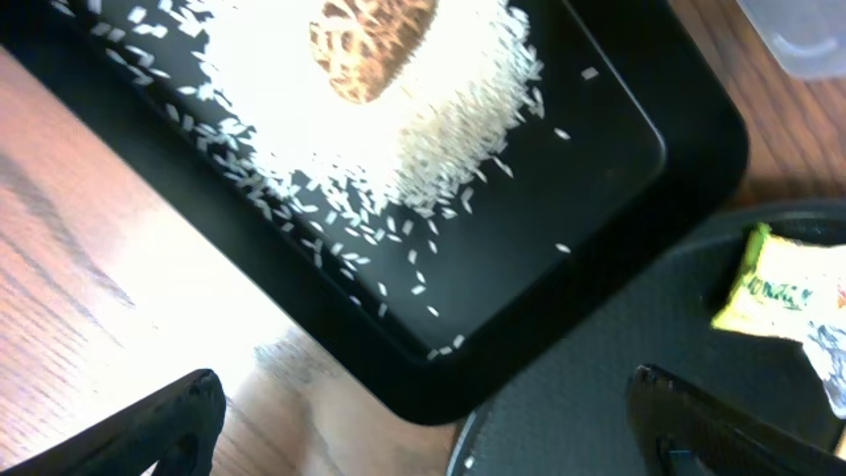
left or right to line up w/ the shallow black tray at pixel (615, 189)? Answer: right
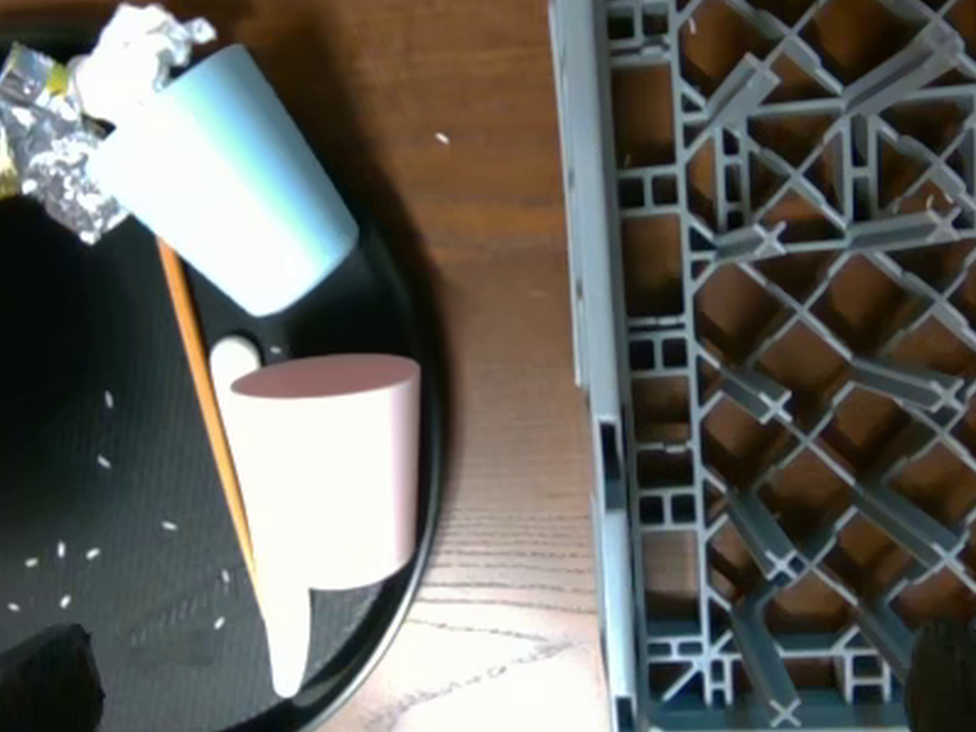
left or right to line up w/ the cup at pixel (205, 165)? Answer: left
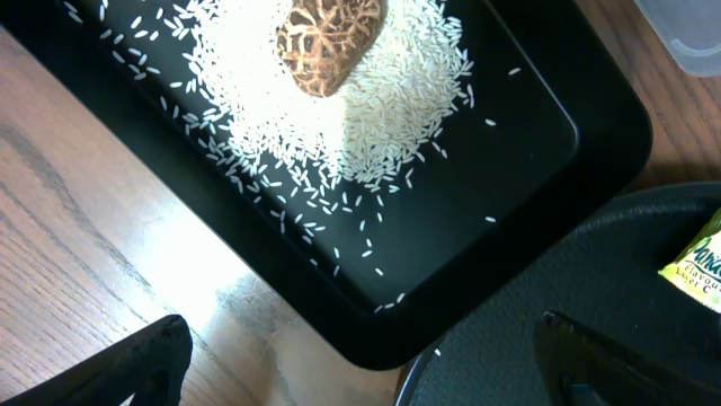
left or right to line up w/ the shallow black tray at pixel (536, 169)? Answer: right
